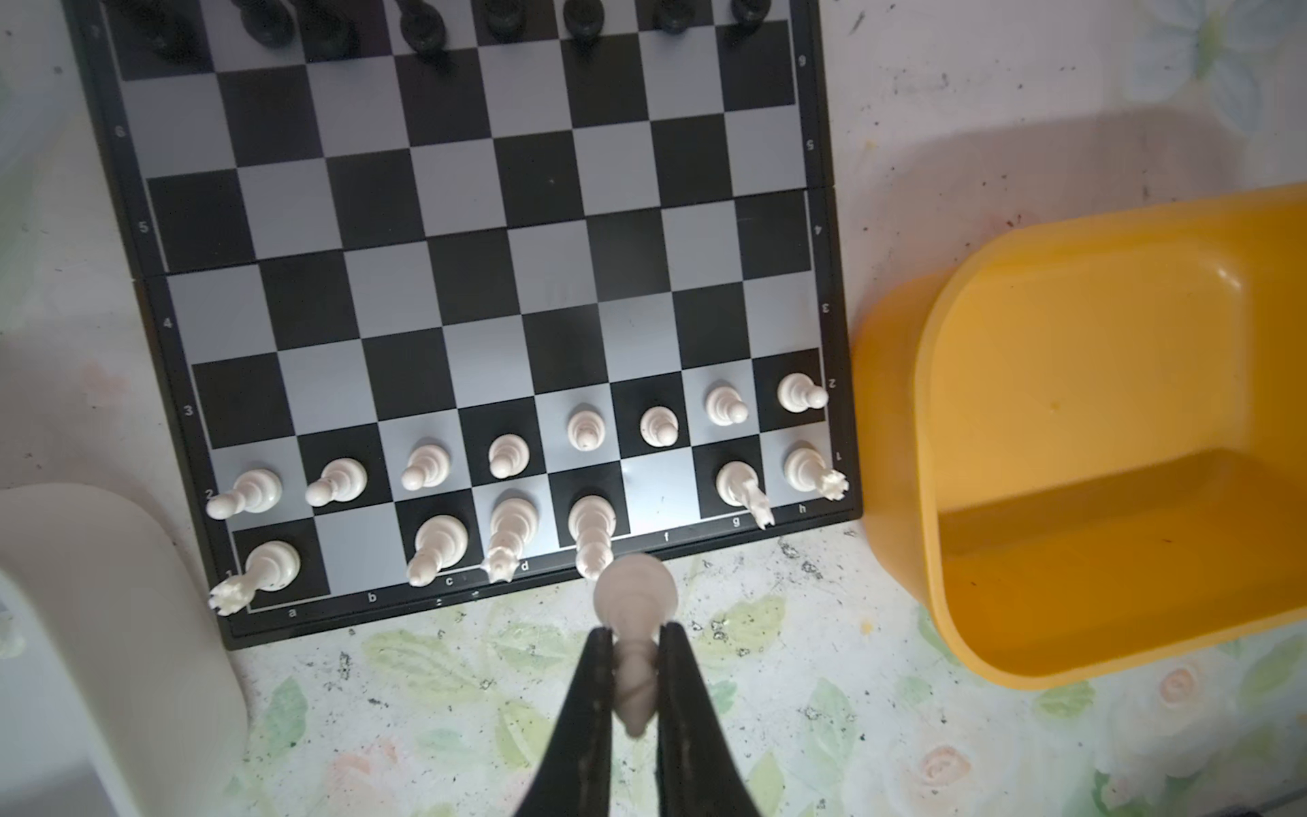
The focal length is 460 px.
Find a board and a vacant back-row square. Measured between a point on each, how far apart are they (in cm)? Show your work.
Board: pixel (467, 283), depth ≈ 18.6 cm
Vacant back-row square: pixel (657, 487), depth ≈ 20.3 cm
Offset across the image ≈ 11.2 cm
Depth offset = 20.3 - 18.6 = 1.7 cm
Straight-line distance = √(offset across the image² + depth offset²) = √(11.2² + 1.7²) = 11.3 cm
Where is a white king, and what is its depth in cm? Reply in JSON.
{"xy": [593, 530], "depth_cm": 18.7}
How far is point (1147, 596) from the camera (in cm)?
20.6
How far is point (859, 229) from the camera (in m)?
0.22
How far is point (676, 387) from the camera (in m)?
0.20
